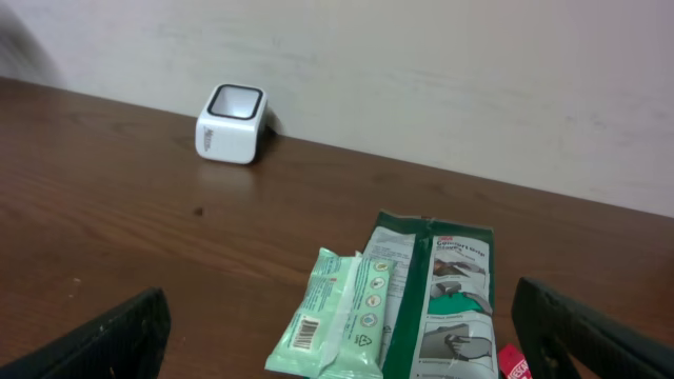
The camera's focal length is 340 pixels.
Of pixel 359,58 and pixel 407,342, which lies nearer to the camera?
Answer: Pixel 407,342.
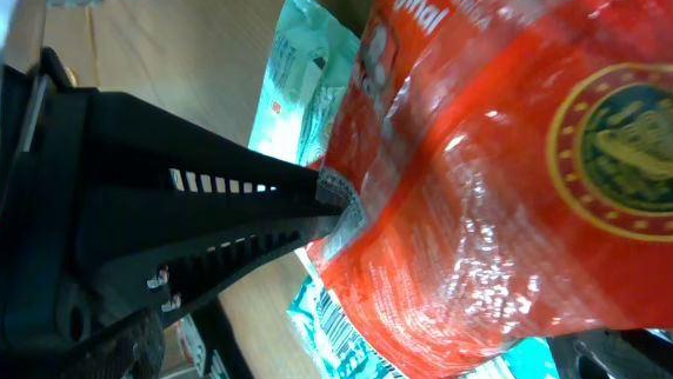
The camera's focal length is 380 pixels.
Of pixel 55,324 and pixel 210,138, which lies nearer to the camera?
Answer: Pixel 55,324.
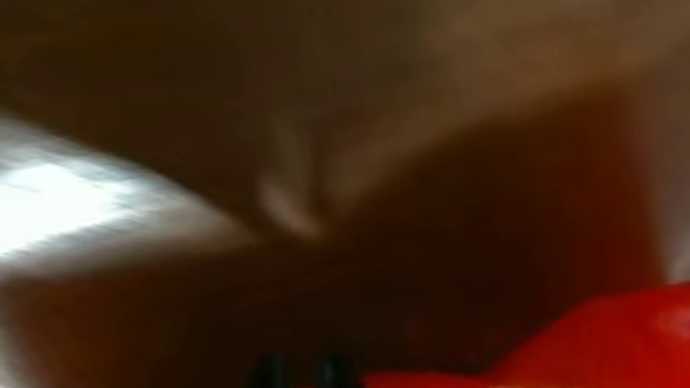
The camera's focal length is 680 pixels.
Of pixel 21,67 and pixel 186,261, which lies nearer to the camera?
Answer: Pixel 21,67.
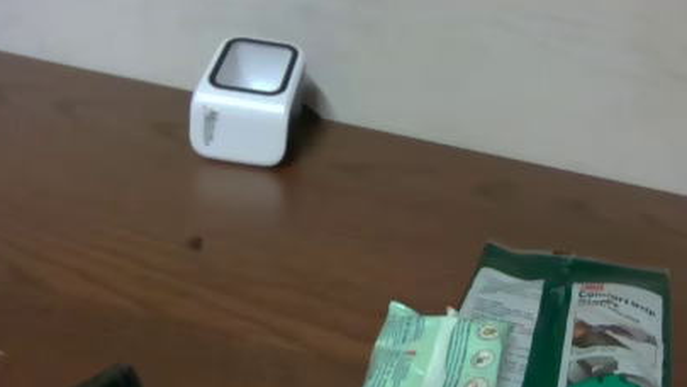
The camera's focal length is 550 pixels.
Of pixel 14,90 and pixel 243,50, which lies nearer to the camera?
Answer: Pixel 243,50.
